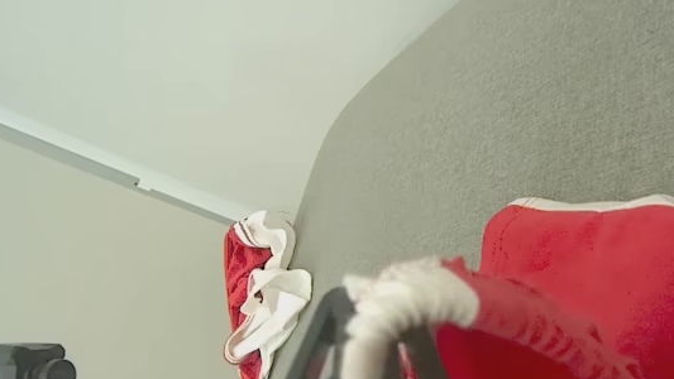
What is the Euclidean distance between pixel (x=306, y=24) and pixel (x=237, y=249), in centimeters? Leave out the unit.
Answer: 29.7
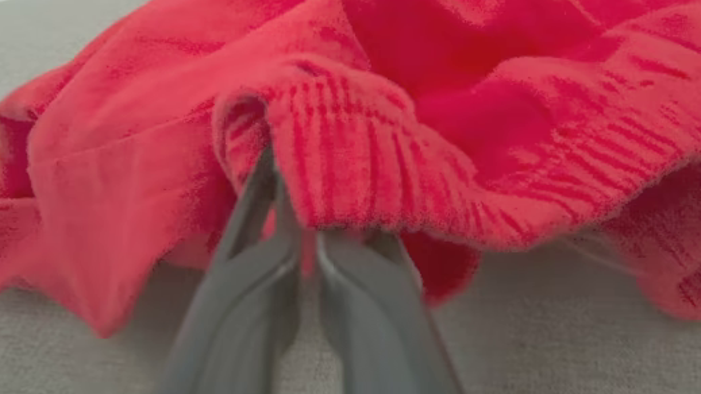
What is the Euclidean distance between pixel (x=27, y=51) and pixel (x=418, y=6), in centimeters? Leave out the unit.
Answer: 40.7
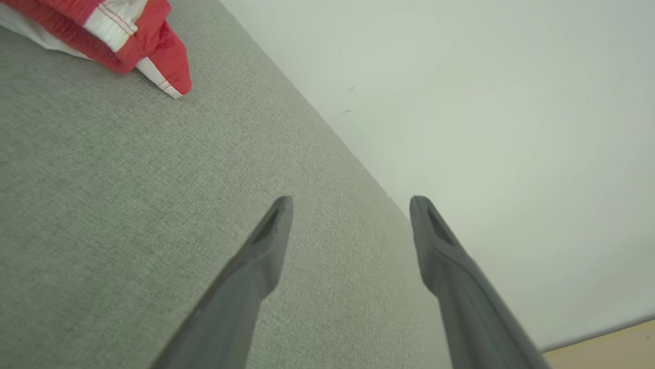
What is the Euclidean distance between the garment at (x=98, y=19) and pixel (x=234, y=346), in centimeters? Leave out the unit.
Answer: 18.9
